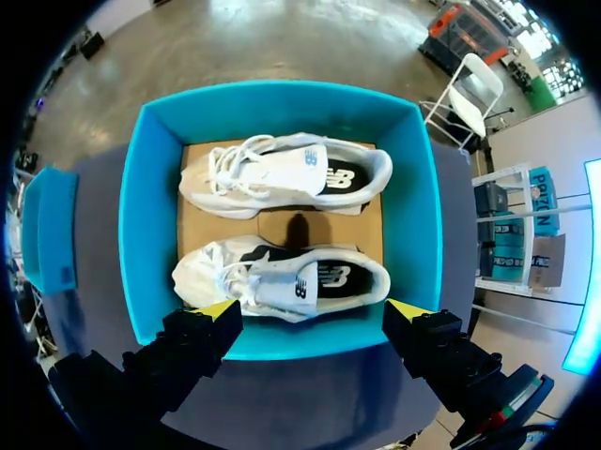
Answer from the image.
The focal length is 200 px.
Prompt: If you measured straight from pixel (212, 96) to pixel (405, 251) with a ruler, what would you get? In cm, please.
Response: roughly 33.2 centimetres

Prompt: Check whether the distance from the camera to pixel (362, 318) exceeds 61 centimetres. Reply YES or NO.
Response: NO

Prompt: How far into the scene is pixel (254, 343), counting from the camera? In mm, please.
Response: roughly 187 millimetres

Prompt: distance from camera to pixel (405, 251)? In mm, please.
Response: roughly 270 millimetres

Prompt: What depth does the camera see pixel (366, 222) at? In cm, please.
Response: roughly 32.8 centimetres

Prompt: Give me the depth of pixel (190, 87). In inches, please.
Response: roughly 39.1 inches

